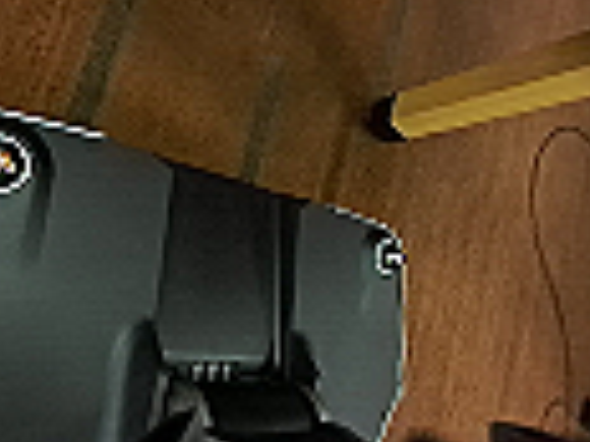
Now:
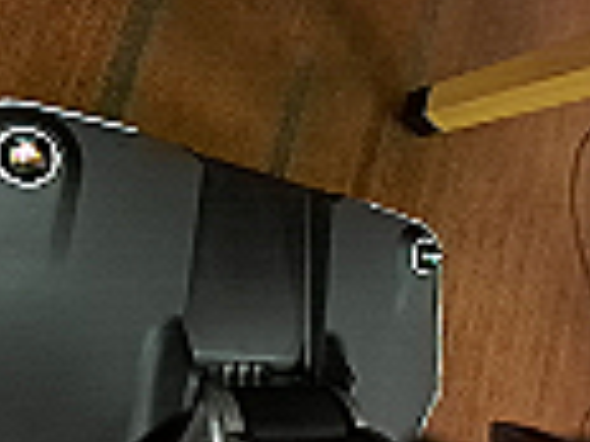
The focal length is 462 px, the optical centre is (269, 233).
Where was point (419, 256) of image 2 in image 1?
[383, 258]
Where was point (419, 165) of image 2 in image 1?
[386, 170]
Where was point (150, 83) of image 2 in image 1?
[120, 90]
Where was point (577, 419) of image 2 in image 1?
[537, 414]
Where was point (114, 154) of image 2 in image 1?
[83, 159]
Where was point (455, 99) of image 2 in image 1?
[418, 107]
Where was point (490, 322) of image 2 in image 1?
[454, 321]
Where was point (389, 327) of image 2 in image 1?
[354, 326]
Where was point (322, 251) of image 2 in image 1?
[290, 254]
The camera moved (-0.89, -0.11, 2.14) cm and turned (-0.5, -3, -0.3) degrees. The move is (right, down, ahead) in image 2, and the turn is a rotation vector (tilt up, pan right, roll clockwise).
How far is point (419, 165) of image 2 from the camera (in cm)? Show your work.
Same point in image 1: (386, 170)
Lens distortion: small
With the camera's turn undone = (386, 170) rotated by (0.5, 3, 0.3) degrees = (413, 166)
Disparity in x = 413 - 419 = -6 px, too small to triangulate
Depth ≈ 111.9 cm
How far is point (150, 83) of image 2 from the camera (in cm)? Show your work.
Same point in image 1: (120, 90)
Lens distortion: small
With the camera's turn undone = (120, 90) rotated by (0.5, 3, 0.3) degrees = (147, 87)
Disparity in y = 87 - 83 = 4 px, too small to triangulate
Depth ≈ 76.1 cm
